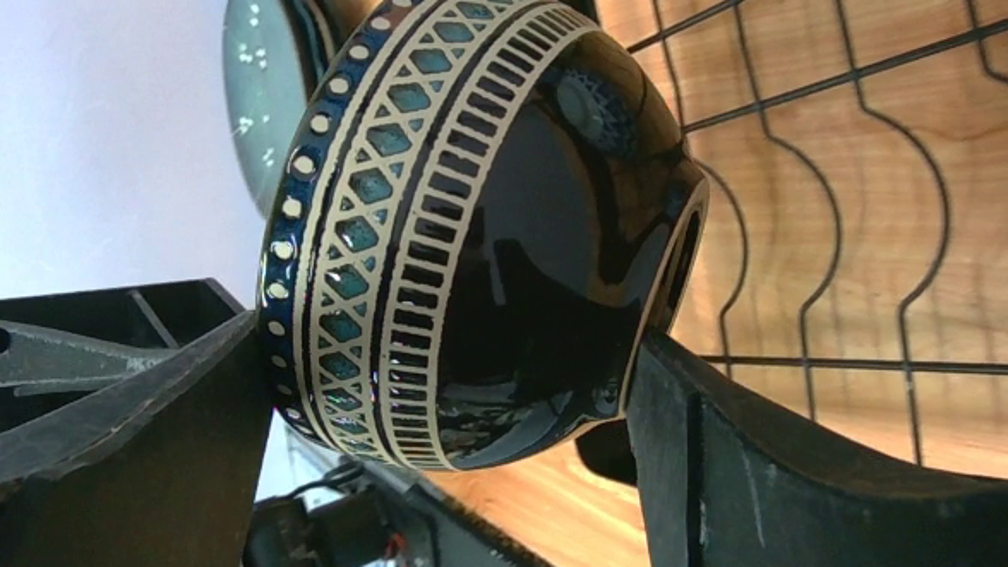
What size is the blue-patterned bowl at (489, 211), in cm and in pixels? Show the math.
Real size ≈ 8.8 cm
Edges: (408, 464), (555, 3)
Apparent size = √((555 - 408)² + (464 - 3)²) = 484 px
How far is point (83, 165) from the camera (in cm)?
79.8
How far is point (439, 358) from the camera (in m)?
0.123
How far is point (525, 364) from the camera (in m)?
0.126
